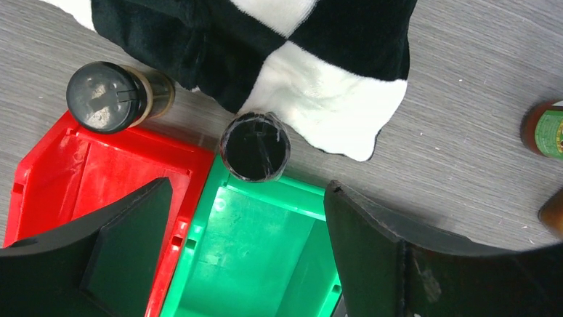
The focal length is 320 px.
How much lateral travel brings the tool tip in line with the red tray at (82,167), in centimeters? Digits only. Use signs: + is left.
+14.9
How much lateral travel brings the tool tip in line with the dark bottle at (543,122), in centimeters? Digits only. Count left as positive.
-25.6
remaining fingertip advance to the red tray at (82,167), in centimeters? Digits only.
8.6
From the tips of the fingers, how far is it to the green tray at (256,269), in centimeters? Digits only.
19.0
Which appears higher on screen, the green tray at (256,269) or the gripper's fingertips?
the gripper's fingertips
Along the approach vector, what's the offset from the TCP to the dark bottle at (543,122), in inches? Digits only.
4.2
